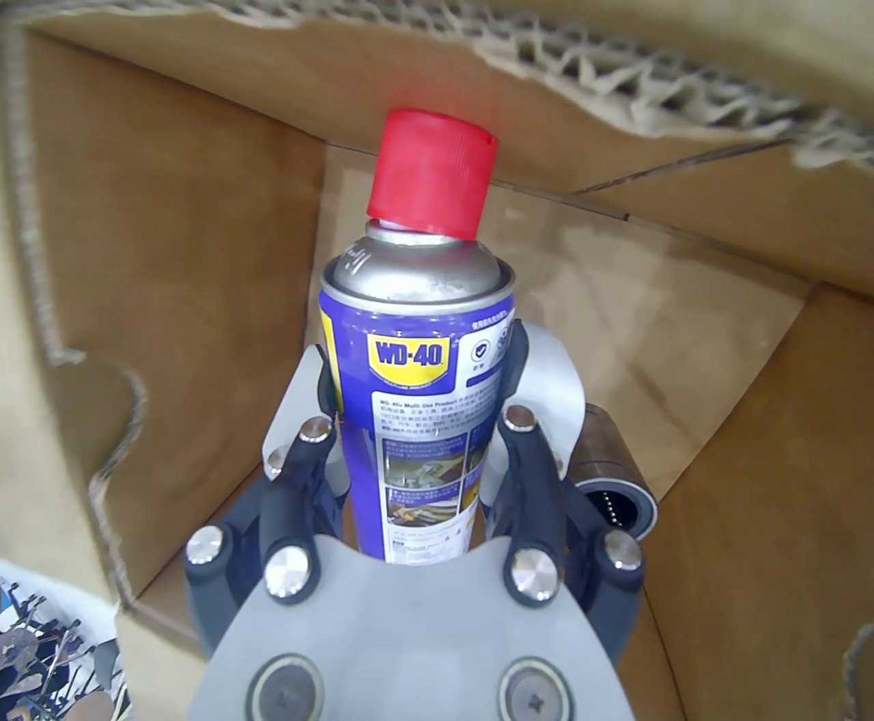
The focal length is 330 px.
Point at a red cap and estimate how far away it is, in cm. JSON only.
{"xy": [431, 173], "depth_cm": 7.9}
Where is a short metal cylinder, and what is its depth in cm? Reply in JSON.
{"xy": [612, 472], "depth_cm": 15.4}
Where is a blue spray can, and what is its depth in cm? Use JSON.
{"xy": [416, 383], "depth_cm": 8.8}
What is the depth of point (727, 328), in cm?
17.9
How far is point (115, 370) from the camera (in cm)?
10.5
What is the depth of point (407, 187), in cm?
8.1
